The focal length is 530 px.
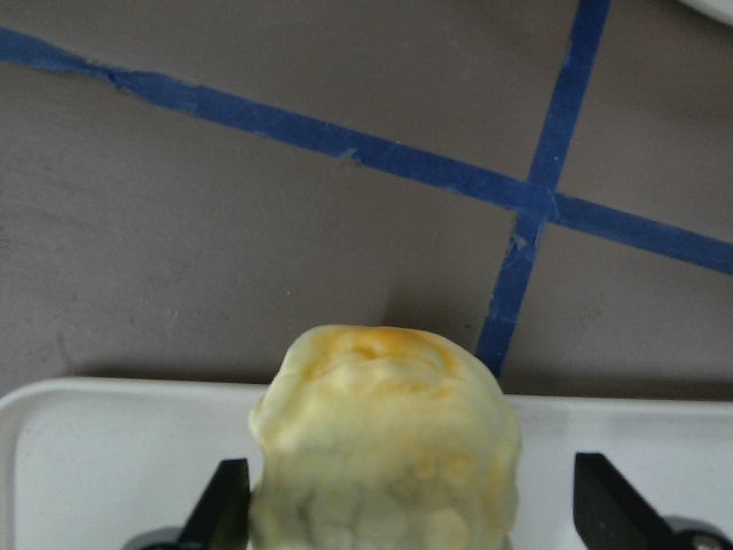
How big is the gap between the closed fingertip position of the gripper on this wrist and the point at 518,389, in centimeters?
4.4

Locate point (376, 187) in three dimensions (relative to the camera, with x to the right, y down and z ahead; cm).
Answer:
(0.1, -2.7, 16.8)

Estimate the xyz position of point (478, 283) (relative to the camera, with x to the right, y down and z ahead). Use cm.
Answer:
(3.4, 0.4, 17.0)

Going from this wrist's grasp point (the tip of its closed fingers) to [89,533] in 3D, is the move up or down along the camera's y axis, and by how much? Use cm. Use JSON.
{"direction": "down", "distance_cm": 2.4}

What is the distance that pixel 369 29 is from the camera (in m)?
0.165

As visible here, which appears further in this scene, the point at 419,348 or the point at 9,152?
the point at 9,152

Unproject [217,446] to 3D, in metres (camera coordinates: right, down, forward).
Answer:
(-0.050, 0.056, 0.169)

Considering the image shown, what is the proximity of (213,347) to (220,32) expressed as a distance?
99 mm

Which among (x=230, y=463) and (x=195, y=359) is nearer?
(x=230, y=463)

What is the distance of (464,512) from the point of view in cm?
12.3

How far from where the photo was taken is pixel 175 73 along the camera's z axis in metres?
0.165

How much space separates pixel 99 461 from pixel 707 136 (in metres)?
0.221

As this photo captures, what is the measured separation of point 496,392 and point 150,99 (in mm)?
135

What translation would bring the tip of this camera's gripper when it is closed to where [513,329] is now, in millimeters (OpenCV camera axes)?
(35, -41, 12)

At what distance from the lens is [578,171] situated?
169mm

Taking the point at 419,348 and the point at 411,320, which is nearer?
the point at 419,348

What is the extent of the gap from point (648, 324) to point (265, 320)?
12.4cm

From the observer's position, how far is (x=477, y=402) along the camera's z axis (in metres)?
0.126

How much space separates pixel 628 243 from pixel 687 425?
0.206ft

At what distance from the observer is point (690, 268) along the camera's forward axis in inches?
6.75

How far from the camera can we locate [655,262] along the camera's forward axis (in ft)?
0.562

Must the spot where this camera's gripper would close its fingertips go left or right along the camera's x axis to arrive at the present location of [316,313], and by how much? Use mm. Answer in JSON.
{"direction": "left", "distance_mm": 29}

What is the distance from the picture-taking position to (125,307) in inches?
6.63

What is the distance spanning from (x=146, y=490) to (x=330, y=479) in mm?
81

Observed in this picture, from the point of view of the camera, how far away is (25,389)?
0.527ft
